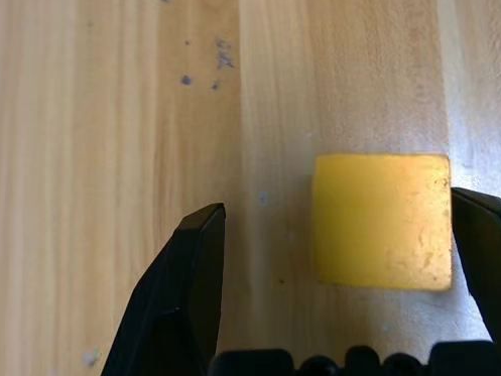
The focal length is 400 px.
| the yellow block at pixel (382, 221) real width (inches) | 1.5 |
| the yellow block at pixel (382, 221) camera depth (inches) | 4.4 |
